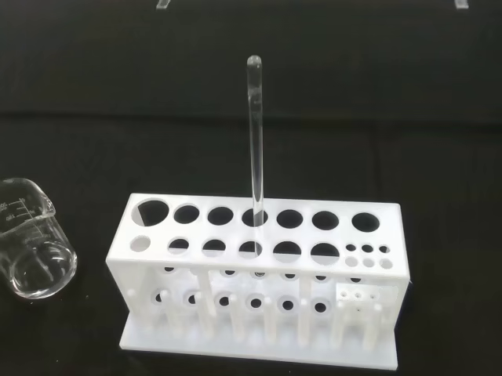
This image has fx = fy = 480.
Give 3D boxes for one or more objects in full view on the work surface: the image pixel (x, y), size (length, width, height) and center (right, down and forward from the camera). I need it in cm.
white test tube rack: [318, 282]; [22.4, 9.9, 9.1]; [0.6, 7.6, 40.0] cm

